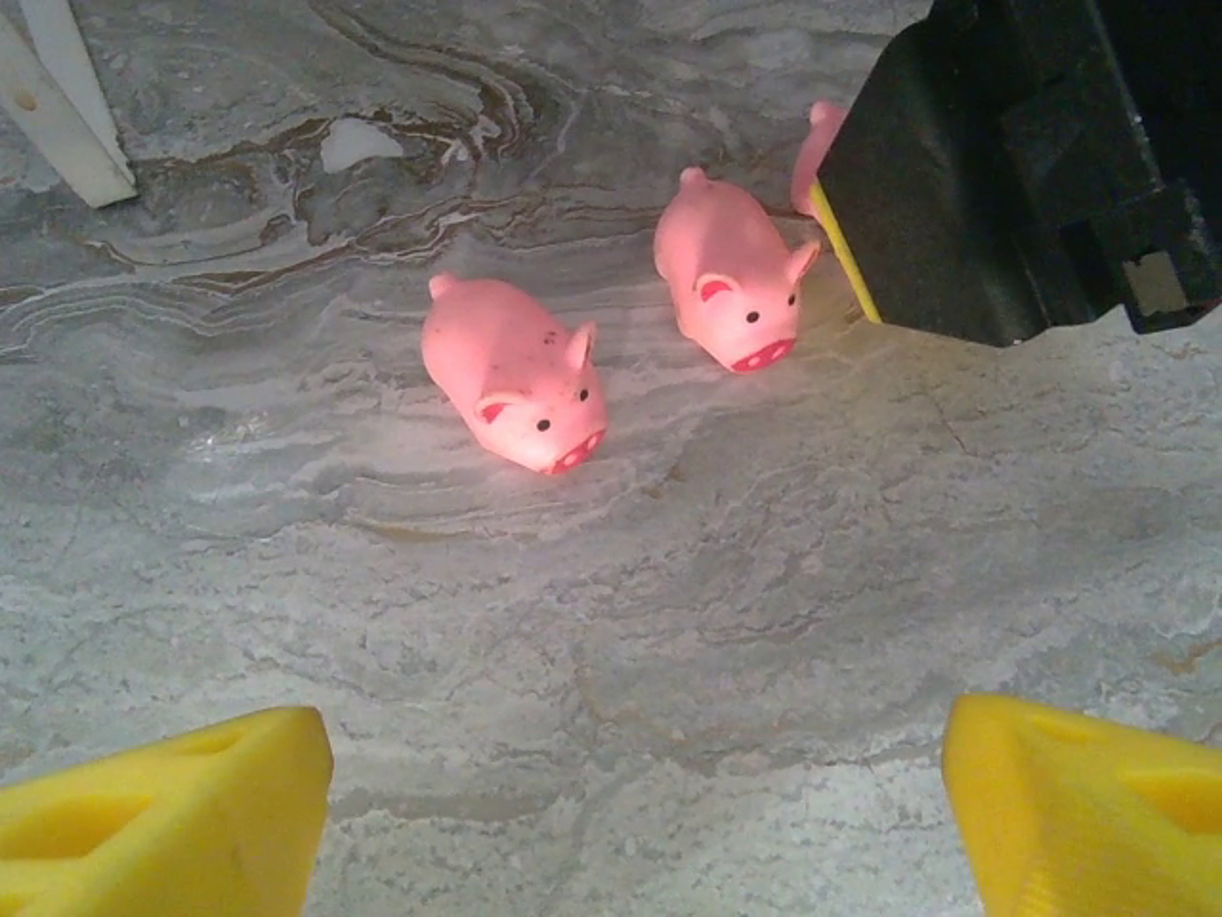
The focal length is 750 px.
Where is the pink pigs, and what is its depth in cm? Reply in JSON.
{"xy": [516, 373], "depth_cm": 15.8}
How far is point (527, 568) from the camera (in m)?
0.169
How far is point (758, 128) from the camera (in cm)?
22.3
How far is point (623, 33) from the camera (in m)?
0.231
